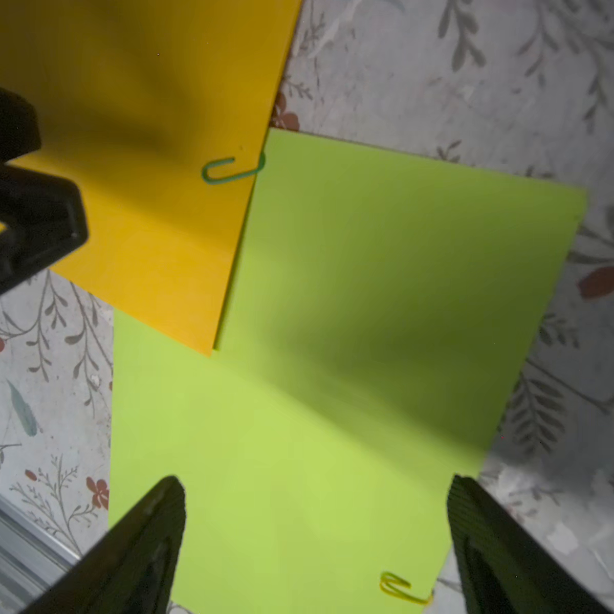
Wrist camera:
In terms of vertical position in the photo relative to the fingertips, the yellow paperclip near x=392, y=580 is further down.
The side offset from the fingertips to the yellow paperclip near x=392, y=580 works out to 0.027 m right.
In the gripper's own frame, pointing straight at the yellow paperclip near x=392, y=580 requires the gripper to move down.
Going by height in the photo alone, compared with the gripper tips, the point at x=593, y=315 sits higher.
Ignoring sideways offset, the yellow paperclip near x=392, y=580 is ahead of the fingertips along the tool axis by 0.012 m.
